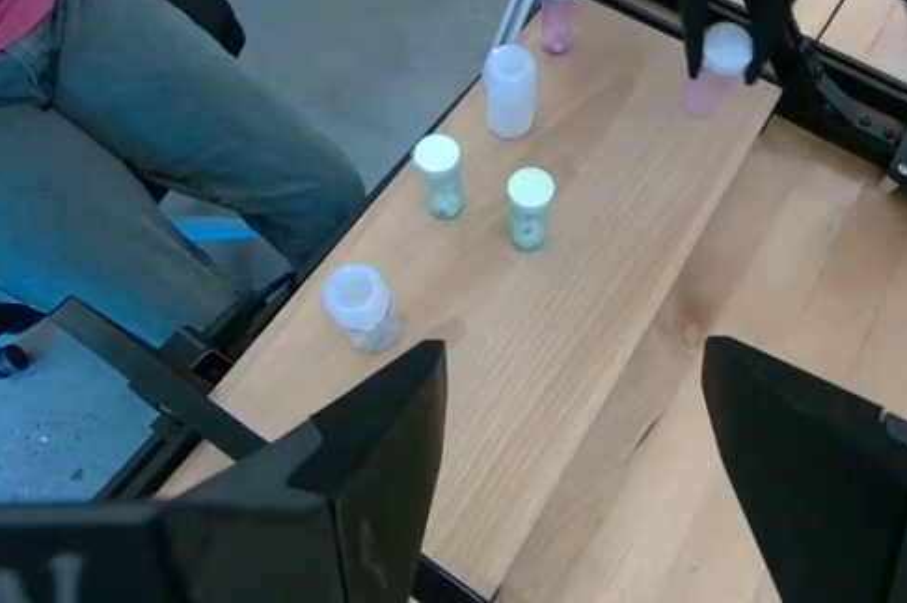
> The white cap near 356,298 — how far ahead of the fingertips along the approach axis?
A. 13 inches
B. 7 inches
B. 7 inches
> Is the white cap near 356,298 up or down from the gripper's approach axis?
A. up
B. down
B. down
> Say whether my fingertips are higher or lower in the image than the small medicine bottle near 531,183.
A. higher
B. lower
B. lower
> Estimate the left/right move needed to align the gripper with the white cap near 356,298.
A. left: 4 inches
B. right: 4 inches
A. left: 4 inches
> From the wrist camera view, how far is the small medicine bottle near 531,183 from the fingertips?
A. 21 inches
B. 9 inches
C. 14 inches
B. 9 inches
